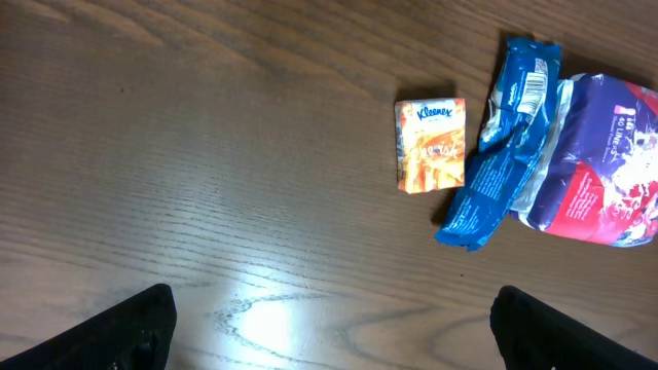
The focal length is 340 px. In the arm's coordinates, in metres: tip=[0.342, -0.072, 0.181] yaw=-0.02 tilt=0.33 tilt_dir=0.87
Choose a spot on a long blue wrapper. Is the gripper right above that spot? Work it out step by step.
Long blue wrapper: pixel (524, 96)
Where the gripper would land: (281, 180)
Gap right in the picture ≈ 0.194 m
Gap up in the picture ≈ 0.072 m
Picture right, in the arm's axes = (cos(yaw), sin(yaw)) = (cos(-0.02), sin(-0.02)) = (1.000, -0.020)
Picture up, in the arm's axes = (-sin(yaw), cos(yaw)) = (0.020, 1.000)
Move = gap right · picture right + gap up · picture up = 0.194 · (1.000, -0.020) + 0.072 · (0.020, 1.000) = (0.195, 0.068) m
New position = tip + move = (0.342, -0.072) + (0.195, 0.068) = (0.537, -0.004) m
Length of the move = √(0.195² + 0.068²) = 0.207 m
Lined up (within 0.02 m)? 0.207 ≥ 0.02, so no
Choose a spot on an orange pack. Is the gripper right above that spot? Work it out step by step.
Orange pack: pixel (430, 119)
Where the gripper would land: (281, 180)
Gap right in the picture ≈ 0.113 m
Gap up in the picture ≈ 0.051 m
Picture right, in the arm's axes = (cos(yaw), sin(yaw)) = (cos(-0.02), sin(-0.02)) = (1.000, -0.020)
Picture up, in the arm's axes = (-sin(yaw), cos(yaw)) = (0.020, 1.000)
Move = gap right · picture right + gap up · picture up = 0.113 · (1.000, -0.020) + 0.051 · (0.020, 1.000) = (0.114, 0.049) m
New position = tip + move = (0.342, -0.072) + (0.114, 0.049) = (0.456, -0.023) m
Length of the move = √(0.114² + 0.049²) = 0.124 m
Lined up (within 0.02 m)? 0.124 ≥ 0.02, so no
